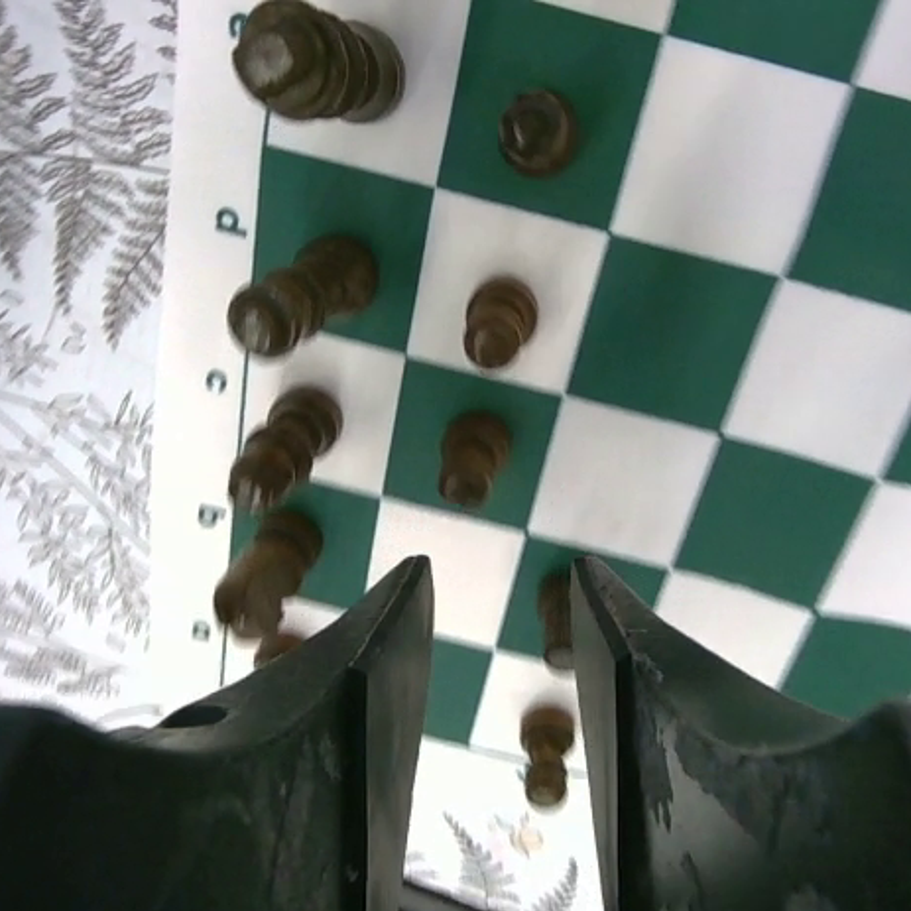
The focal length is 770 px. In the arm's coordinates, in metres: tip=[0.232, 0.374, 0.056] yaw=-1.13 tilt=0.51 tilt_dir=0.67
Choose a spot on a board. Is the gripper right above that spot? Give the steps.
Board: pixel (852, 199)
Spot straight below the gripper: (519, 496)
Gap right in the image ~ 0.067 m
Gap up in the image ~ 0.068 m
Image right, in the arm's axes = (cos(yaw), sin(yaw)) = (cos(-1.13), sin(-1.13)) = (0.427, -0.904)
Image up, in the arm's axes = (-sin(yaw), cos(yaw)) = (0.904, 0.427)
Move = gap right * image right + gap up * image up = 0.067 * (0.427, -0.904) + 0.068 * (0.904, 0.427) = (0.090, -0.032) m
Target = tip + move = (0.232, 0.374) + (0.090, -0.032) = (0.322, 0.342) m
Distance to move = sqrt(0.090**2 + (-0.032)**2) = 0.096 m
Lined up (within 0.02 m)? 0.096 >= 0.02, so no
